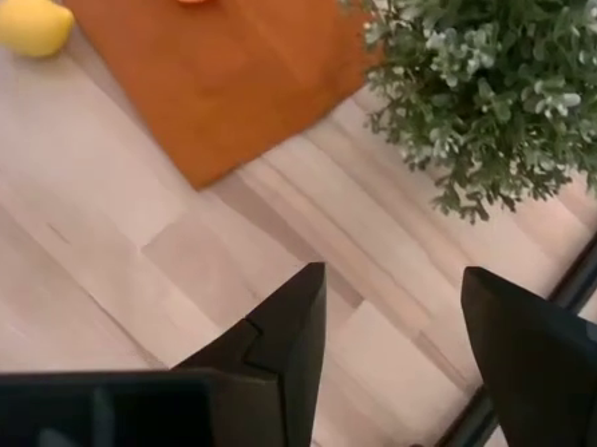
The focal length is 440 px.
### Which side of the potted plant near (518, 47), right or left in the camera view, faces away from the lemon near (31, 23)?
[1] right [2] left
[1] right

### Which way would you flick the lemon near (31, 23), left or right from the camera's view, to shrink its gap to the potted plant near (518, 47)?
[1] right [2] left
[1] right

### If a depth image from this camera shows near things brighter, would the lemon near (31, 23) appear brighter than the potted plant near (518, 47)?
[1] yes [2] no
[2] no

